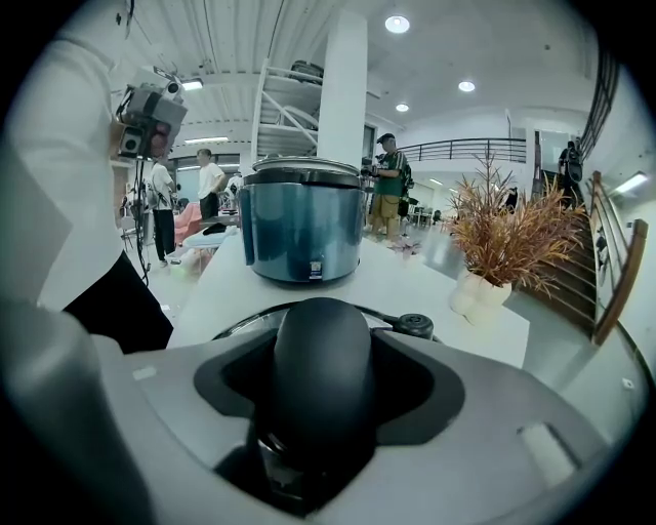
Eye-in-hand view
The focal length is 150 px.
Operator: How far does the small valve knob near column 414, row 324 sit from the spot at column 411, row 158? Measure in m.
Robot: Roughly 8.117 m
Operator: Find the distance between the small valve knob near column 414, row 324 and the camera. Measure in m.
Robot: Roughly 0.117 m
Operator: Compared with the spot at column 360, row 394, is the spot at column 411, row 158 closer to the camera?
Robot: No
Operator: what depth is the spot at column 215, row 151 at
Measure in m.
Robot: Roughly 4.235 m
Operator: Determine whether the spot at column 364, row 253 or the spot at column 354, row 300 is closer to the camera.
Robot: The spot at column 354, row 300
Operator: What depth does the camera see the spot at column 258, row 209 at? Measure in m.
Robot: Roughly 0.220 m
